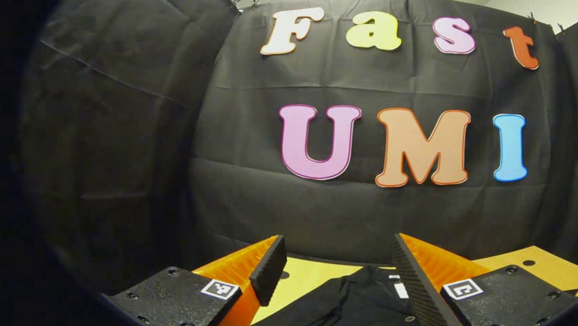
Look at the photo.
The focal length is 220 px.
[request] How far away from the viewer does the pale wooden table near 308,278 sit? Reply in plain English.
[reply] I'd estimate 22.9 inches.
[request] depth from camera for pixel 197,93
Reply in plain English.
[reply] 36.1 inches, roughly.
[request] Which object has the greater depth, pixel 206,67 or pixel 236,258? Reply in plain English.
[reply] Pixel 206,67.
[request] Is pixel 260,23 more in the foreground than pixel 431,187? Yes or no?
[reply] no
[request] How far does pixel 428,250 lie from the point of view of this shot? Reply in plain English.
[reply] Roughly 4.0 inches.
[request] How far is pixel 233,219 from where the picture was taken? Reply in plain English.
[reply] Roughly 33.4 inches from the viewpoint.
